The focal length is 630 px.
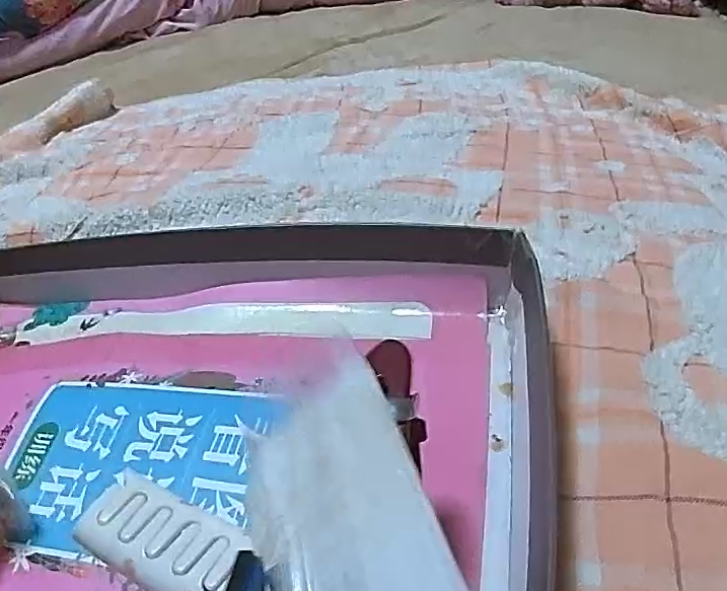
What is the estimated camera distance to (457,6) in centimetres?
113.2

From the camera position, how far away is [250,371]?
254mm

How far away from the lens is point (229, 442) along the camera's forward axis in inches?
8.55

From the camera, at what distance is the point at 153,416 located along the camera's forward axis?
231mm

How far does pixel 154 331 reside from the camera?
286 millimetres

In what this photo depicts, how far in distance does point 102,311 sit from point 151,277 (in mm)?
33

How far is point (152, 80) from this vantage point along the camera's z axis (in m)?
0.855

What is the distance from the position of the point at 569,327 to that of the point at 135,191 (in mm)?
331

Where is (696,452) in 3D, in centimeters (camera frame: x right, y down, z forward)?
(11.9, 5.1, 19.4)

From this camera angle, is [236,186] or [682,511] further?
[236,186]

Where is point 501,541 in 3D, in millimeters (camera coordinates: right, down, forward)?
(43, 74, 177)

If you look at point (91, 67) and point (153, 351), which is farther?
point (91, 67)

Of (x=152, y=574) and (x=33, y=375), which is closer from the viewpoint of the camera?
(x=152, y=574)

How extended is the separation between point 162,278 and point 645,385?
0.231 meters

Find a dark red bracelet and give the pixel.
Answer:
(401, 382)

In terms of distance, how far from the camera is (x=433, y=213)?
0.366 meters

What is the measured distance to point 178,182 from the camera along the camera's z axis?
1.475ft

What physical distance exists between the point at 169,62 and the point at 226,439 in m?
0.914
